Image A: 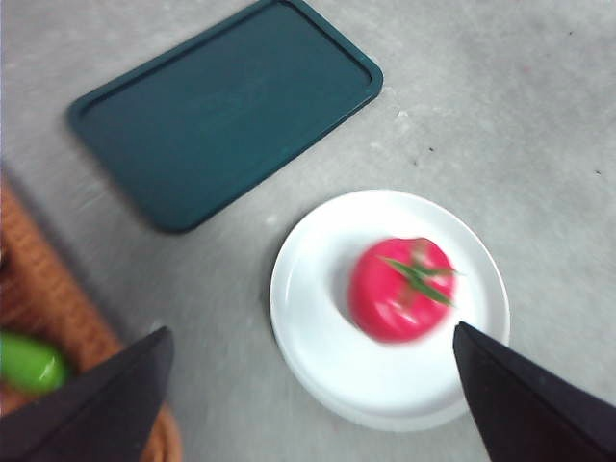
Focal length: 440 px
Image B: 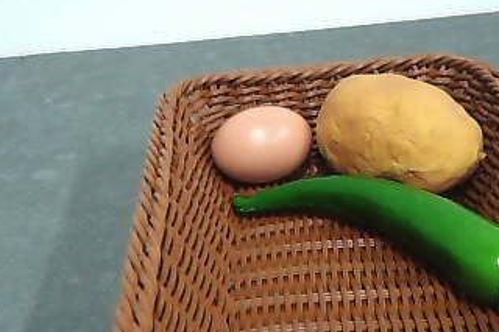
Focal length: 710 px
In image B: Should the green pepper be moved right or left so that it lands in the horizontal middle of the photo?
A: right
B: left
B
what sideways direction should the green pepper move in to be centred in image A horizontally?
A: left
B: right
B
